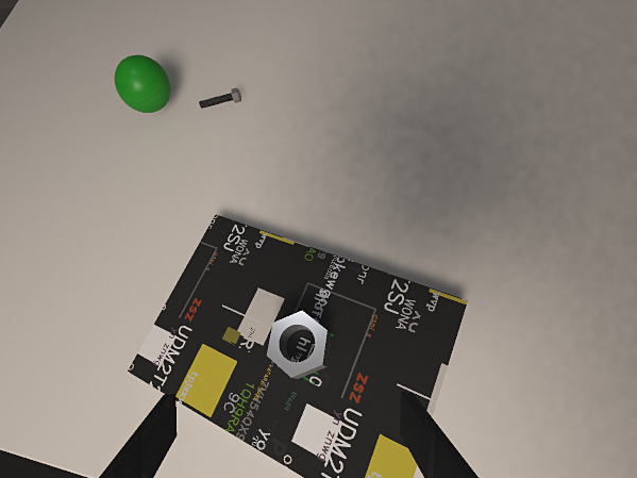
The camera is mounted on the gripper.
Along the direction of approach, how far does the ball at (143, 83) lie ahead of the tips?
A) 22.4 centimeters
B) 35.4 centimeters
A
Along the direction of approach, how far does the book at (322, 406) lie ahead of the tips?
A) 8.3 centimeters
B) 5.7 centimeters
A
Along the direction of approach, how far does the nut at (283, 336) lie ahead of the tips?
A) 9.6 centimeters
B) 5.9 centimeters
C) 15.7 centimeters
A
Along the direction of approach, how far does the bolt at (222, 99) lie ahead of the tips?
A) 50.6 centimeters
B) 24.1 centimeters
B
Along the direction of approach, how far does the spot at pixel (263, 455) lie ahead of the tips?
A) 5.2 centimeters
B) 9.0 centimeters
B
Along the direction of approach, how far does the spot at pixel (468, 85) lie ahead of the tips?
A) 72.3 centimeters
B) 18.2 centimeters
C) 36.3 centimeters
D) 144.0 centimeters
B
